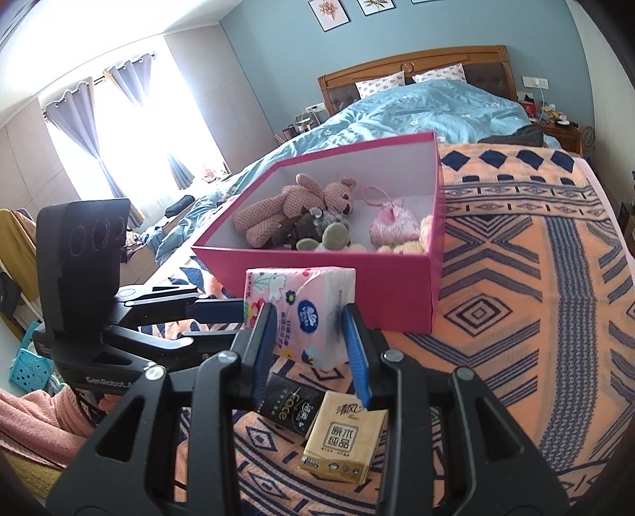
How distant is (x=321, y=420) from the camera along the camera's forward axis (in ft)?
0.512

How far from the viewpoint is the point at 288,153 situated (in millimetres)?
1309

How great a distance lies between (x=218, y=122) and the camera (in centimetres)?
219.4

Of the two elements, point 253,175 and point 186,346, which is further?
point 253,175

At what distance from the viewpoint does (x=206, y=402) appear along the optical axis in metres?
0.055

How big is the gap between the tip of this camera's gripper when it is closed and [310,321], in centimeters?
1.4

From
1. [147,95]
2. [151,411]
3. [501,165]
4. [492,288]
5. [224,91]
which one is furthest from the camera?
[224,91]

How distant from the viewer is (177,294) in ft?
0.589

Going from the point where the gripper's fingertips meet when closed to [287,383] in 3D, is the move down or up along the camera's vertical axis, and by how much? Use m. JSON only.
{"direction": "down", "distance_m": 0.087}

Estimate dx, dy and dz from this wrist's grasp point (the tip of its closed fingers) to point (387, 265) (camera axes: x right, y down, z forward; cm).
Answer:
(5.2, -2.6, 2.7)

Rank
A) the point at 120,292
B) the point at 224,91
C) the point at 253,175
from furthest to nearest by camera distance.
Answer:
the point at 224,91 > the point at 253,175 > the point at 120,292

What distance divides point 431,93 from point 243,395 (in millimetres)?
1691

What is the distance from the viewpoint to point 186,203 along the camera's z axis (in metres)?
2.086

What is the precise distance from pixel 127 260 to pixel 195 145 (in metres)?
1.378

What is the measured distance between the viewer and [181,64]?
170.7 cm

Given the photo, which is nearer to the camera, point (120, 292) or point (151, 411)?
point (151, 411)

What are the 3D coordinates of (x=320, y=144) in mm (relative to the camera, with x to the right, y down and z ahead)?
(75, -590, 1289)

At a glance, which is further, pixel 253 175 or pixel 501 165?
pixel 253 175

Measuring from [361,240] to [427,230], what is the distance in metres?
0.128

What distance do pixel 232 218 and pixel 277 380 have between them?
0.245 meters

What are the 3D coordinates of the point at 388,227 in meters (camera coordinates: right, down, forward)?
(0.095, -0.026, 0.277)

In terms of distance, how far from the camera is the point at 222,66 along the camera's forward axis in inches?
80.73

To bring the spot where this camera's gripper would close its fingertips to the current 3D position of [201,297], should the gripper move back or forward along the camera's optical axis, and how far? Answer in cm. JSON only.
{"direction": "forward", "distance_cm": 4.1}

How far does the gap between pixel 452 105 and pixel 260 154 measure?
6.989 feet

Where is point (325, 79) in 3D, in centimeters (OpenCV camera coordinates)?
(16.9, -159.5, 189.0)

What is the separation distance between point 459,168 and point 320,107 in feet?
7.360

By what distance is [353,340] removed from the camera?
0.301 ft
